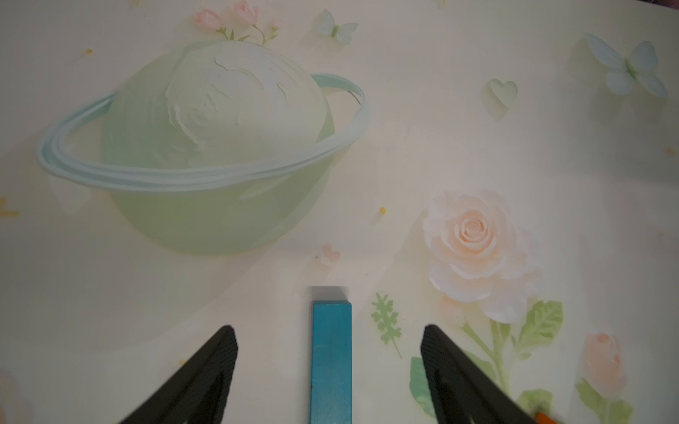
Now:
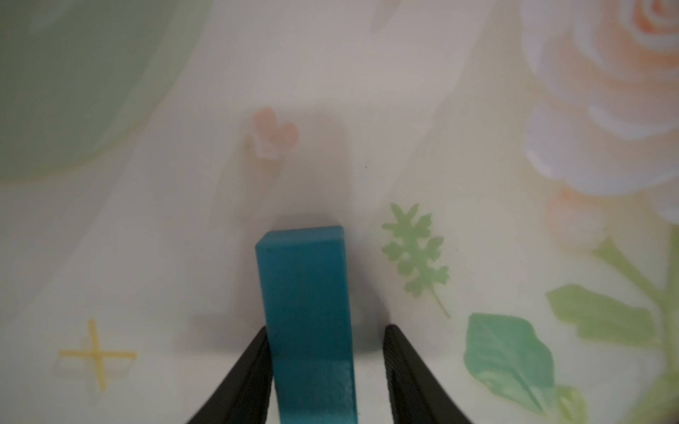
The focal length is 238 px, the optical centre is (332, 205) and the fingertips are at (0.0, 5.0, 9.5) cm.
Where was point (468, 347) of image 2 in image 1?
[411, 379]
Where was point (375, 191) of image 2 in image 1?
[369, 286]
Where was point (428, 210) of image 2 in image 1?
[391, 298]
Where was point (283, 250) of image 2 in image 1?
[325, 305]
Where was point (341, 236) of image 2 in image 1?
[350, 305]
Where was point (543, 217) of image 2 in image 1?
[439, 308]
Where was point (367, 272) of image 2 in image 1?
[361, 325]
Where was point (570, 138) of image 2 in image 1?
[446, 275]
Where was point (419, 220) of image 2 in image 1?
[388, 302]
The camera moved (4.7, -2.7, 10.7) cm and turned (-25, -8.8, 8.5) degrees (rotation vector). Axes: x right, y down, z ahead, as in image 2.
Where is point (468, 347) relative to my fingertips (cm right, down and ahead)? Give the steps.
Match in image 1: (411, 379)
Lens distortion: small
With the camera's turn undone = (411, 379) rotated by (25, 8.8, -8.5) degrees = (451, 244)
Disparity in y = 244 - 347 = -103 px
Pixels from centre = 244 - 205 = 39 px
Depth = (focal length * move down - pixels from centre * move ahead) / disparity = (238 * (-2.7) - 39 * 10.7) / (-103) = (-642.6 - 417.3) / (-103) = -1059.9 / (-103) = 10.3 cm
Right of the camera: about 5.9 cm
Down from the camera: about 5.8 cm
From the fingertips = (right, down, depth) - fingertips = (5.9, 5.8, 10.3) - (0.0, 5.0, 9.5) = (5.9, 0.8, 0.8) cm
Between the fingers? no
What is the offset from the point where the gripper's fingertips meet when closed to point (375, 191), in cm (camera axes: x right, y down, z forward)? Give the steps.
Match in image 1: (369, 286)
Lens distortion: small
With the camera's turn undone = (369, 286) rotated by (25, 8.8, -8.5) degrees = (409, 171)
Disparity in x = 409 - 375 = 34 px
Pixels from centre = 409 - 332 = 77 px
Depth = (focal length * move right - pixels from centre * move ahead) / disparity = (238 * 4.7 - 77 * 10.7) / 34 = (1118.6 - 823.9) / 34 = 294.7 / 34 = 8.7 cm
Right of the camera = (x - centre x) * depth / focal length = (375 - 332) * 8.7 / 238 = 1.6 cm
Down from the camera = (y - centre y) * depth / focal length = (191 - 205) * 8.7 / 238 = -0.5 cm
From the fingertips = (right, down, depth) - fingertips = (1.6, -0.5, 8.7) - (0.0, 5.0, 9.5) = (1.6, -5.5, -0.8) cm
Between the fingers? no
